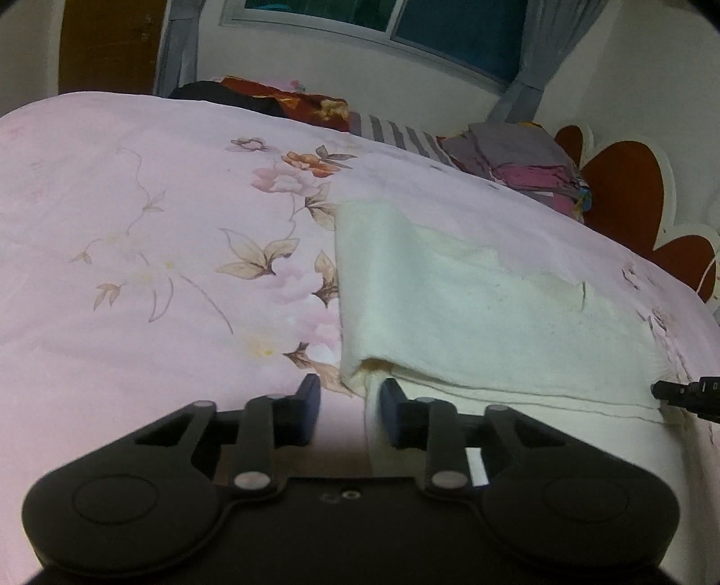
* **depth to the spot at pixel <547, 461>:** 60 mm
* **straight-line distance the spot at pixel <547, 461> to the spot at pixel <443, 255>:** 215 mm
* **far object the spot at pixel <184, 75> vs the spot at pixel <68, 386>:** The spot at pixel <184, 75>
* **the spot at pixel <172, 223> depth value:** 196 mm
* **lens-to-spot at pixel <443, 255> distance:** 259 mm
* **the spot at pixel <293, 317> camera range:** 174 mm
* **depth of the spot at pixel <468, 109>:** 1554 mm
